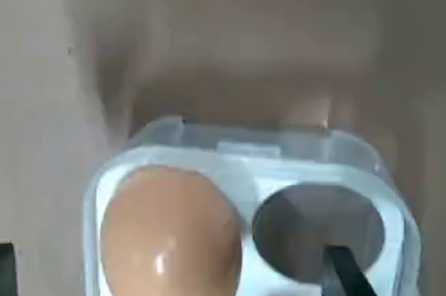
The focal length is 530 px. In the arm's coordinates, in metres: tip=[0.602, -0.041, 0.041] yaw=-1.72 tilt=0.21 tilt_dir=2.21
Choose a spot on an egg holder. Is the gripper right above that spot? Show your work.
Egg holder: pixel (237, 152)
Spot straight below the gripper: (172, 254)
Offset right in the picture ≈ 0.017 m
Offset up in the picture ≈ 0.027 m
Picture right, in the arm's axes = (cos(yaw), sin(yaw)) = (cos(-1.72), sin(-1.72)) = (-0.149, -0.989)
Picture up, in the arm's axes = (-sin(yaw), cos(yaw)) = (0.989, -0.149)
Move = offset right × picture right + offset up × picture up = 0.017 × (-0.149, -0.989) + 0.027 × (0.989, -0.149) = (0.024, -0.021) m
New position = tip + move = (0.602, -0.041) + (0.024, -0.021) = (0.626, -0.062) m
Distance to move = √(0.024² + (-0.021)²) = 0.032 m
Lined up (within 0.02 m)? 0.032 ≥ 0.02, so no
